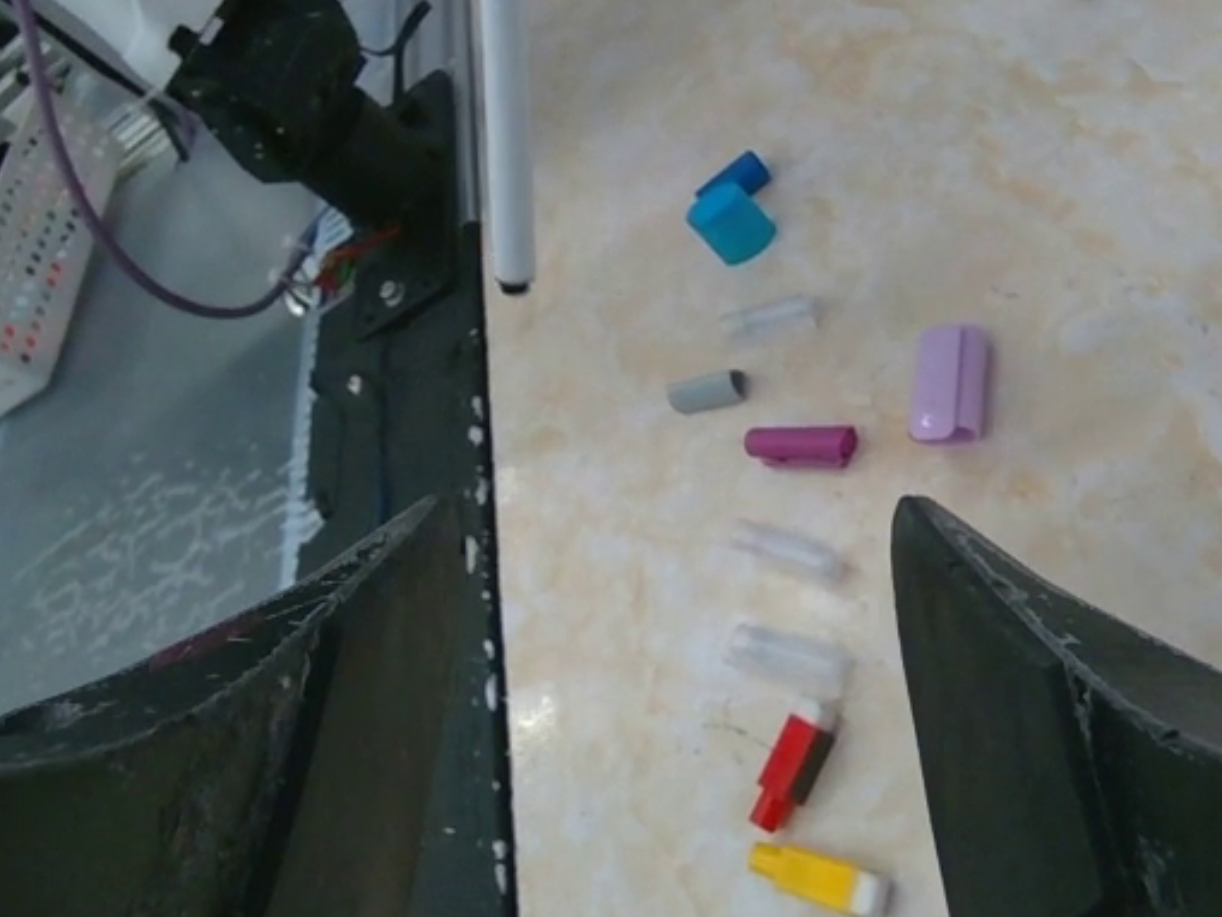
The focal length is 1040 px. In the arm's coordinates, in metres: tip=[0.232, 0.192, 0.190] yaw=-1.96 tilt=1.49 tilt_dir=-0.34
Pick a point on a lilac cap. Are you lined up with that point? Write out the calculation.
Lilac cap: pixel (949, 397)
Spot straight below the gripper: (1035, 788)
Offset right in the image ≈ -0.002 m
Offset up in the image ≈ 0.117 m
Image right, in the arm's axes = (cos(yaw), sin(yaw)) = (cos(-1.96), sin(-1.96)) = (-0.379, -0.925)
Image up, in the arm's axes = (-sin(yaw), cos(yaw)) = (0.925, -0.379)
Move = offset right × image right + offset up × image up = -0.002 × (-0.379, -0.925) + 0.117 × (0.925, -0.379) = (0.109, -0.042) m
Target = tip + move = (0.232, 0.192) + (0.109, -0.042) = (0.341, 0.150) m
Length of the move = √(0.109² + (-0.042)²) = 0.117 m
Lined up (within 0.02 m)? 0.117 ≥ 0.02, so no
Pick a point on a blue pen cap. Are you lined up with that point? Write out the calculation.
Blue pen cap: pixel (731, 222)
Spot straight below the gripper: (1035, 788)
Offset right in the image ≈ -0.076 m
Offset up in the image ≈ 0.225 m
Image right, in the arm's axes = (cos(yaw), sin(yaw)) = (cos(-1.96), sin(-1.96)) = (-0.379, -0.925)
Image up, in the arm's axes = (-sin(yaw), cos(yaw)) = (0.925, -0.379)
Move = offset right × image right + offset up × image up = -0.076 × (-0.379, -0.925) + 0.225 × (0.925, -0.379) = (0.237, -0.015) m
Target = tip + move = (0.232, 0.192) + (0.237, -0.015) = (0.469, 0.177) m
Length of the move = √(0.237² + (-0.015)²) = 0.237 m
Lined up (within 0.02 m)? 0.237 ≥ 0.02, so no
